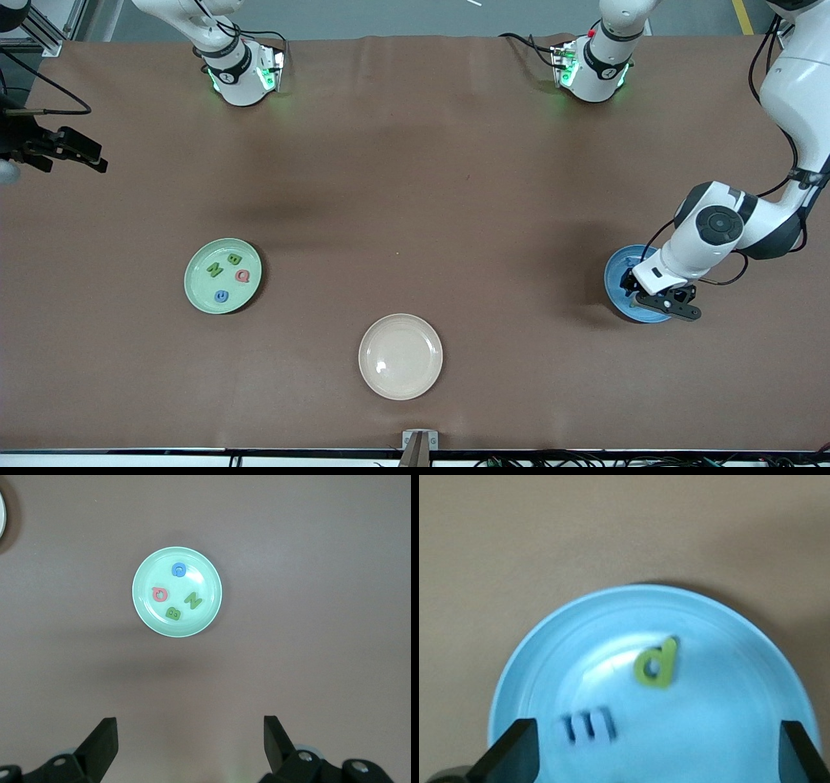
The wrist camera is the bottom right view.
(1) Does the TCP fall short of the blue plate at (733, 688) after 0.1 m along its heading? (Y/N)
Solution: N
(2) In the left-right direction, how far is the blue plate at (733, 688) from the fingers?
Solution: right by 41 mm
